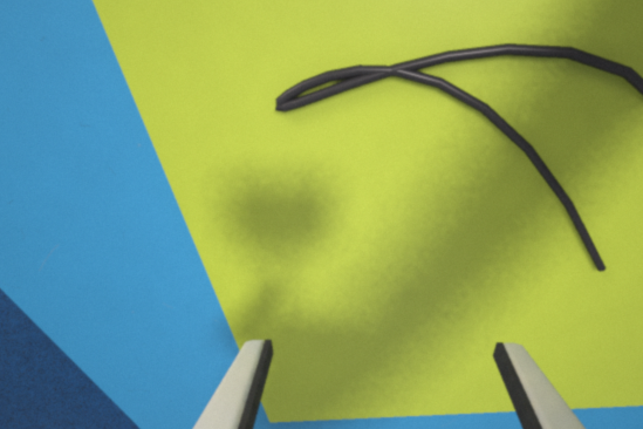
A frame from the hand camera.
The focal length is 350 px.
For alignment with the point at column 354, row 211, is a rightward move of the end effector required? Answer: No
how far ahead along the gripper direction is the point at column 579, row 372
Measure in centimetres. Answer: 10.8
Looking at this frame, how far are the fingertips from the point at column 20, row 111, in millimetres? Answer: 245
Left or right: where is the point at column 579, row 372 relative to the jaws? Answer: right
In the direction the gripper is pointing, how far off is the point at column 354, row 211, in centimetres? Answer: 11.4
